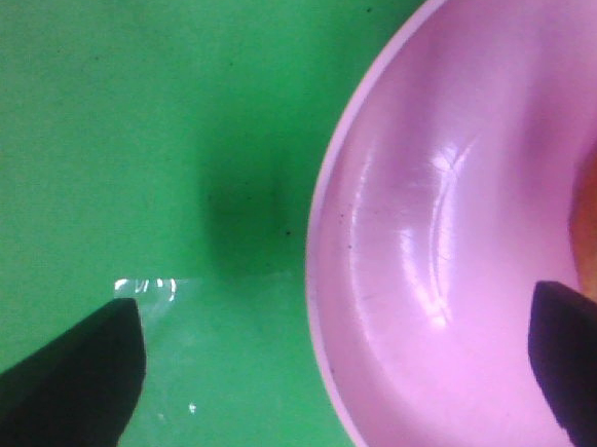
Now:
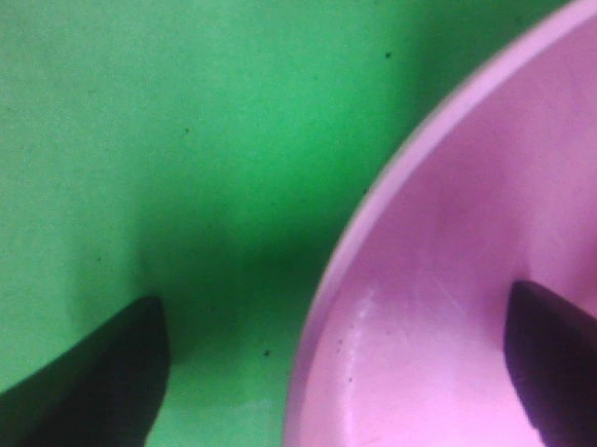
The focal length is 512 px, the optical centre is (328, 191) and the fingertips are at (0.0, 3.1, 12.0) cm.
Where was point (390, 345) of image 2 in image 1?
[378, 222]
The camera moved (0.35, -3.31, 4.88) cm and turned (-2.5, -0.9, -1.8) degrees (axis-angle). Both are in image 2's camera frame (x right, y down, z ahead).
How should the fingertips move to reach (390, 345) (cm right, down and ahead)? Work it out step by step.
Same point in image 1: (378, 222)
Lens distortion: small
Without the rotation = (378, 222) rotated by (2.5, 0.9, 1.8) degrees = (385, 201)
Shift in y = 201 - 345 = -144 px
Pixels from centre = 201 - 191 = 10 px
Depth = (focal length * move down - pixels from centre * move ahead) / shift = (512 * (-3.31) - 10 * 4.88) / (-144) = (-1694.72 - 48.8) / (-144) = -1743.52 / (-144) = 12.1 cm
Right of the camera = (x - centre x) * depth / focal length = (390 - 328) * 12.1 / 512 = 1.5 cm
Down from the camera = (y - centre y) * depth / focal length = (345 - 191) * 12.1 / 512 = 3.6 cm
Offset = (right, down, depth) - fingertips = (1.5, 3.6, 12.1) - (0.0, 3.1, 12.0) = (1.5, 0.5, 0.1) cm
Between the fingers? yes
